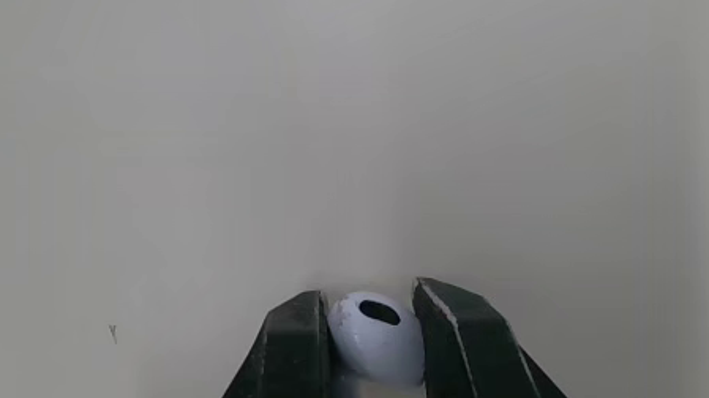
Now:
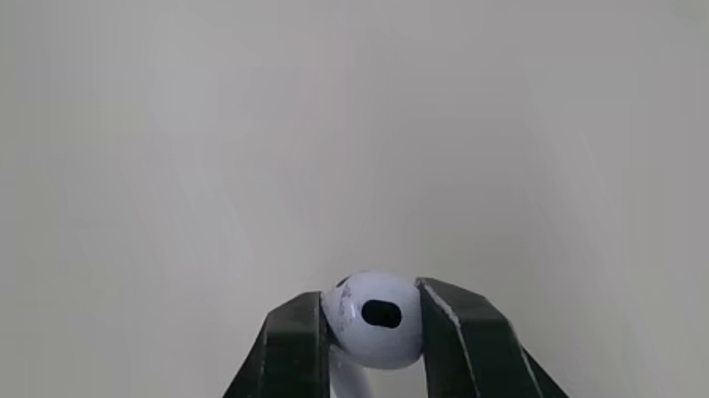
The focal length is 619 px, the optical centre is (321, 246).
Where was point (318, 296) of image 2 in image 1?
on the gripper
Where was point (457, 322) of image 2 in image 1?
on the gripper
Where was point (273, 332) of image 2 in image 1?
on the gripper
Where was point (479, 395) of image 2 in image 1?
on the gripper
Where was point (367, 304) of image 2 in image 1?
moved
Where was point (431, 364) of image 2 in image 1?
on the gripper
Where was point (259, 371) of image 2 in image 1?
on the gripper
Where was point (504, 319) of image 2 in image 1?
on the gripper
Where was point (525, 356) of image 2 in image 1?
on the gripper
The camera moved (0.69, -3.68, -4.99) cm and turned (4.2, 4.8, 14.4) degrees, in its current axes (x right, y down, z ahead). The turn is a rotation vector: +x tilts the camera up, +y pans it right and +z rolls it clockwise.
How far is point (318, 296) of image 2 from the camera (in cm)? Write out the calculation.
Same point in image 1: it moves with the camera, so can't triangulate
Estimated depth ≈ 9.2 cm
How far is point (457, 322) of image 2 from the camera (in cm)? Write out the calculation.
Same point in image 1: it moves with the camera, so can't triangulate
Estimated depth ≈ 7.9 cm
